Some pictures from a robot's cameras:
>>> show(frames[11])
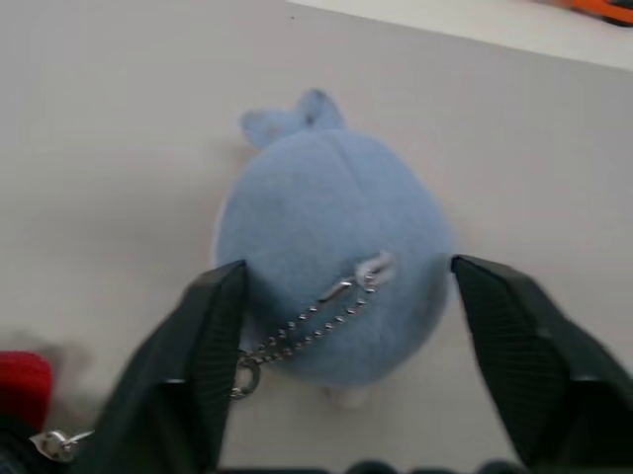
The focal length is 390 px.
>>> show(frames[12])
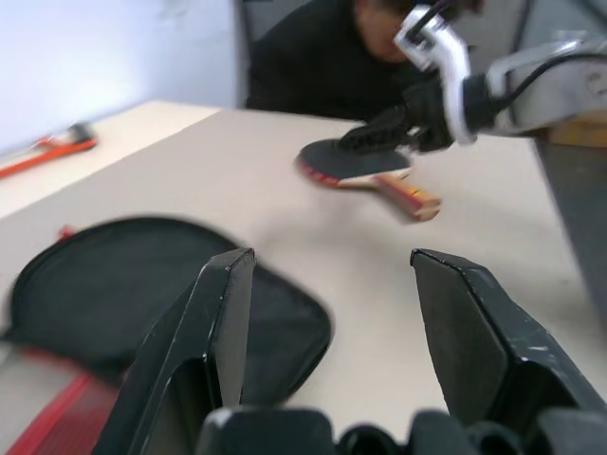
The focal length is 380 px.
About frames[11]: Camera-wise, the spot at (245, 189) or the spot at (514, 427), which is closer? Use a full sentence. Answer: Between the spot at (245, 189) and the spot at (514, 427), the lens is nearest to the spot at (514, 427).
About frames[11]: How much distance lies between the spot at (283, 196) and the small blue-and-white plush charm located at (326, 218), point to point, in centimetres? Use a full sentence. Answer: Between the spot at (283, 196) and the small blue-and-white plush charm located at (326, 218), the distance is 1.4 cm.
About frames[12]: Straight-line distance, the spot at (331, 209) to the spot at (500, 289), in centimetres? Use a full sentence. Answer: The segment joining the spot at (331, 209) and the spot at (500, 289) has a length of 36.4 cm.
